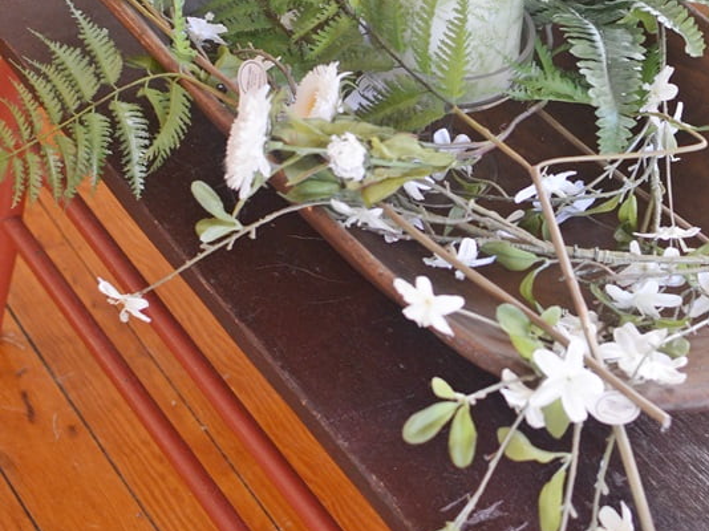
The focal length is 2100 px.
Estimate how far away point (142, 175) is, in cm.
99.7
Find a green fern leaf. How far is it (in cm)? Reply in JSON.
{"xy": [607, 73], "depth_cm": 98.6}
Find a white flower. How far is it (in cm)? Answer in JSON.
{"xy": [248, 130], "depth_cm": 87.7}
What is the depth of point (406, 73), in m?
0.994
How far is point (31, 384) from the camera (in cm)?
134.4
